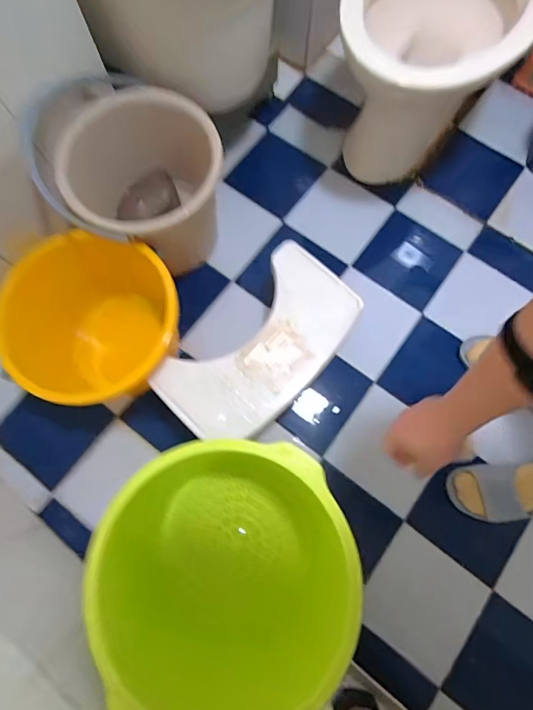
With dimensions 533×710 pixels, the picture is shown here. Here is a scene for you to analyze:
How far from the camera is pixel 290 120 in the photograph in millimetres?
1074

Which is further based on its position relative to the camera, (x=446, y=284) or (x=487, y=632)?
(x=446, y=284)

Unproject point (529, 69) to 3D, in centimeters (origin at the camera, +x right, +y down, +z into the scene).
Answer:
(67.1, -73.1, 101.3)

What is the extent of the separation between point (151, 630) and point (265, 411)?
1.256ft

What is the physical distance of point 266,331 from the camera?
2.543 ft

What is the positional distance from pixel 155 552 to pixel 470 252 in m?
0.969

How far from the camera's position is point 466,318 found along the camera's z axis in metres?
1.027

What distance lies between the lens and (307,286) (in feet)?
2.566

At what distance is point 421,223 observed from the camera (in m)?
1.021

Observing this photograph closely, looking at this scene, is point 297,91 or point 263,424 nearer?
point 263,424

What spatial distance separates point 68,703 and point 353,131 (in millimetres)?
1340

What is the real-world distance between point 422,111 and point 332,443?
3.131 feet

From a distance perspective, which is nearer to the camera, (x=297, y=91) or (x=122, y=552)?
(x=122, y=552)

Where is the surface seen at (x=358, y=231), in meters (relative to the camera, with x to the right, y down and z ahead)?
(0.239, -0.326, 1.046)

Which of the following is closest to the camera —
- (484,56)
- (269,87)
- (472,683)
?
(484,56)

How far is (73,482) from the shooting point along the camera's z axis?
85.9cm

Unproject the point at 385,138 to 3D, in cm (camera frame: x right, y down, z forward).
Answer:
(34.5, -63.2, 115.6)

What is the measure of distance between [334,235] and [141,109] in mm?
532

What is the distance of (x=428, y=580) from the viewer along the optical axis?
822 mm

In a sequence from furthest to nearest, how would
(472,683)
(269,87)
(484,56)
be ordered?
(269,87) → (472,683) → (484,56)

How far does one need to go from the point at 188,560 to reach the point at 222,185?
0.849 meters

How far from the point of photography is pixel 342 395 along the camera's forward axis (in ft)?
2.986

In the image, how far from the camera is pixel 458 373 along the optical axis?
913mm
